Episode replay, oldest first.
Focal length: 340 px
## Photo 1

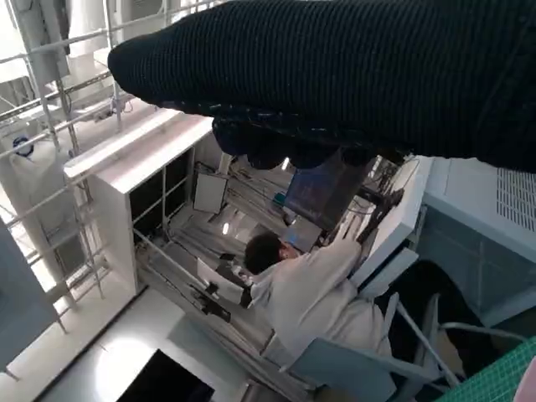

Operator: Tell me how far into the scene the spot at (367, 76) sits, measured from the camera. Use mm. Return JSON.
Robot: {"estimate_mm": 63}
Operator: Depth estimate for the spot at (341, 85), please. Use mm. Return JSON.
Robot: {"estimate_mm": 65}
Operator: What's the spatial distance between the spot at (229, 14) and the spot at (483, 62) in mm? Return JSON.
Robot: {"estimate_mm": 51}
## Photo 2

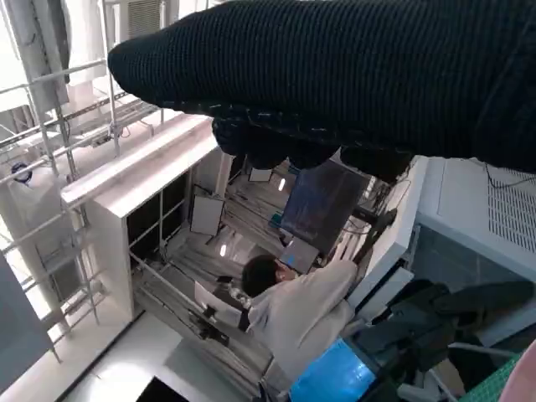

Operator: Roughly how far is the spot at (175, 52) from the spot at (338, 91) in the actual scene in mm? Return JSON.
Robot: {"estimate_mm": 38}
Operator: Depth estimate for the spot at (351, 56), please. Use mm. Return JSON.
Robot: {"estimate_mm": 61}
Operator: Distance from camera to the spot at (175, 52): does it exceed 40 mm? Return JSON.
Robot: {"estimate": true}
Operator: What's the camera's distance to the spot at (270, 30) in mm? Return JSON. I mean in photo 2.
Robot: {"estimate_mm": 66}
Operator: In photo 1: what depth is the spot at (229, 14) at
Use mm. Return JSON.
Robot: {"estimate_mm": 74}
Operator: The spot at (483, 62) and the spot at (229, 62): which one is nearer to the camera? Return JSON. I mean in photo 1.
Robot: {"estimate": "spot at (483, 62)"}
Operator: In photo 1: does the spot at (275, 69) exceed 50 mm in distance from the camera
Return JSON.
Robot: {"estimate": true}
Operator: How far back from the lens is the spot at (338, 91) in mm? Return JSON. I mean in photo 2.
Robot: {"estimate_mm": 64}
